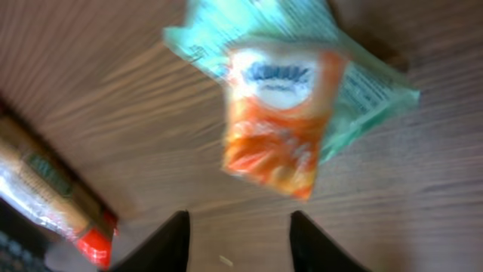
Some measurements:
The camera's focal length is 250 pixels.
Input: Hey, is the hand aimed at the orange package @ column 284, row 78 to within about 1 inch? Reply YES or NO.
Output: NO
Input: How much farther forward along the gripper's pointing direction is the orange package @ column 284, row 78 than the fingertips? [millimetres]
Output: 34 millimetres
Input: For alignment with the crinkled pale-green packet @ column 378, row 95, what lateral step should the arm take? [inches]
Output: right 2.6 inches
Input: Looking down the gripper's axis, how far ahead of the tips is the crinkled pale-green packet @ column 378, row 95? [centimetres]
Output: 4.1 centimetres
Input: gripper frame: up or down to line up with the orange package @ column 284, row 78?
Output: up
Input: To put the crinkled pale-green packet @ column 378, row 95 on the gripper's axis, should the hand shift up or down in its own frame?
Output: up
